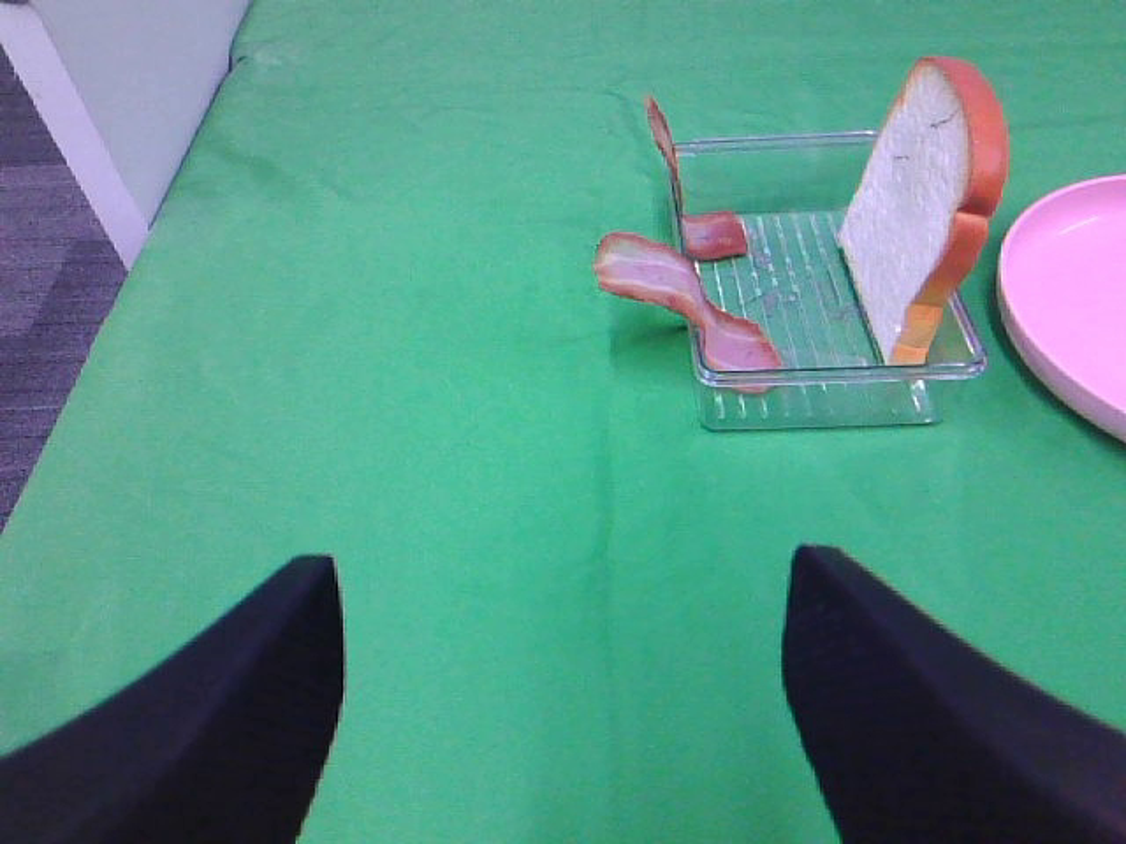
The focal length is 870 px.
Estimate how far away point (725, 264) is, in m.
0.521
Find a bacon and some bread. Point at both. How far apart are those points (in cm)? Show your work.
Bacon: at (639, 268), depth ~ 42.1 cm
Bread: at (912, 236), depth ~ 43.1 cm
Gap in the image plane ~ 13.6 cm
Depth gap = 43.1 - 42.1 = 1.0 cm
Straight-line distance = sqrt(gap in the image plane**2 + depth gap**2) = sqrt(13.6**2 + 1.0**2) = 13.6 cm
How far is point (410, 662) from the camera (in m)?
0.368
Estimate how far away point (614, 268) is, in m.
0.416
